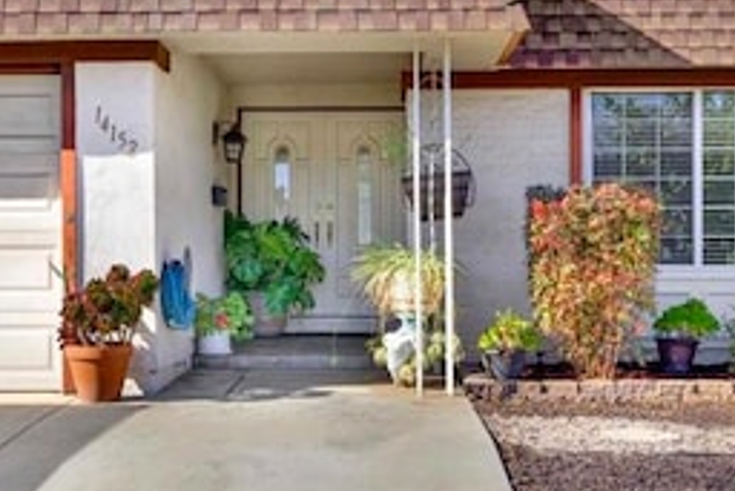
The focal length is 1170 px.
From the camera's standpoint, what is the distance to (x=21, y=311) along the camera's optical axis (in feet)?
27.7

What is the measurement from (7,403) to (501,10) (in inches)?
169

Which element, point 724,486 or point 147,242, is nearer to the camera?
point 724,486

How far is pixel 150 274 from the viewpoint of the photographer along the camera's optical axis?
813cm

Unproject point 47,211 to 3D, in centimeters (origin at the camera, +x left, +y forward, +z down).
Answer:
(231, 849, -24)

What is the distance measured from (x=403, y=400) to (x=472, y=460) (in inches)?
74.8

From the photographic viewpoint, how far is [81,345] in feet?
26.1

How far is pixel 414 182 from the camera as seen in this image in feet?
28.2

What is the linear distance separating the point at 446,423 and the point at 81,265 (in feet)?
9.70

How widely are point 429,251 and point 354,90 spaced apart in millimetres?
3016

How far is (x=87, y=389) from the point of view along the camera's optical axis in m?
7.96

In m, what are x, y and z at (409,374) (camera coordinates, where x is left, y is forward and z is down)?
(-0.30, 8.51, 0.94)

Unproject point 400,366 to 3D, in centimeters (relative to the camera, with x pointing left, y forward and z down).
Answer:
(-24, 851, 88)

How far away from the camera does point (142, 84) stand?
8336 mm

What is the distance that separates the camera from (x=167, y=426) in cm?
705

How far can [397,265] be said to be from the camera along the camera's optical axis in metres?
8.85

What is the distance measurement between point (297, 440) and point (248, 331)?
4200 mm

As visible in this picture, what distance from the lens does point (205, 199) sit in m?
10.5

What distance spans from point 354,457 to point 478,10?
3252 mm
